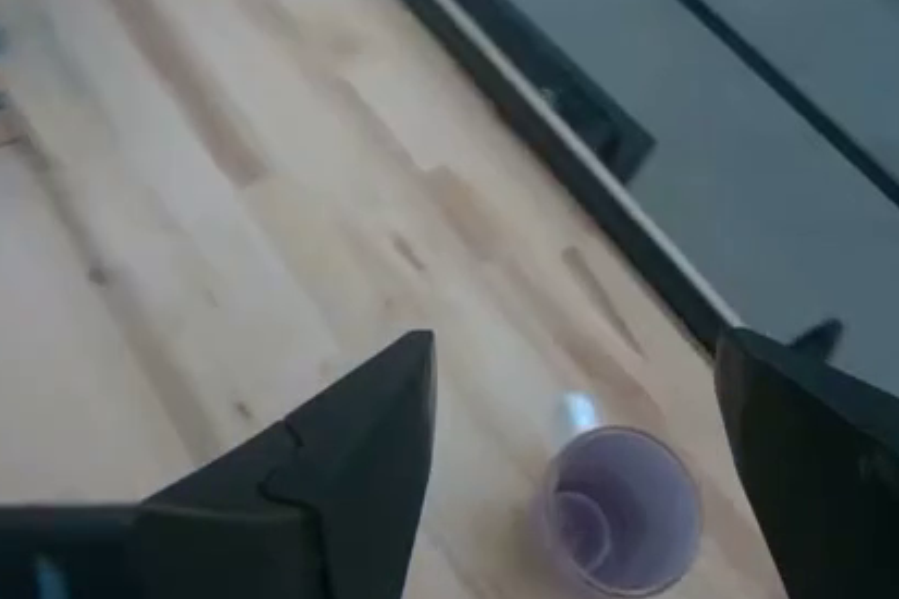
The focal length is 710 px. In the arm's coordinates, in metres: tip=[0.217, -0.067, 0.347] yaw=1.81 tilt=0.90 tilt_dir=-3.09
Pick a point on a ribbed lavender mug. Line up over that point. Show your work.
Ribbed lavender mug: at (617, 508)
Spot straight below the gripper: (383, 563)
Gap right in the picture ≈ 0.119 m
Gap up in the picture ≈ 0.023 m
Picture right, in the arm's axes = (cos(yaw), sin(yaw)) = (cos(1.81), sin(1.81)) = (-0.237, 0.972)
Picture up, in the arm's axes = (-sin(yaw), cos(yaw)) = (-0.972, -0.237)
Move = gap right × picture right + gap up × picture up = 0.119 × (-0.237, 0.972) + 0.023 × (-0.972, -0.237) = (-0.051, 0.110) m
New position = tip + move = (0.217, -0.067) + (-0.051, 0.110) = (0.166, 0.043) m
Distance to move = √((-0.051)² + 0.110²) = 0.121 m
Lined up before moving (within 0.02 m)? 0.121 ≥ 0.02, so no
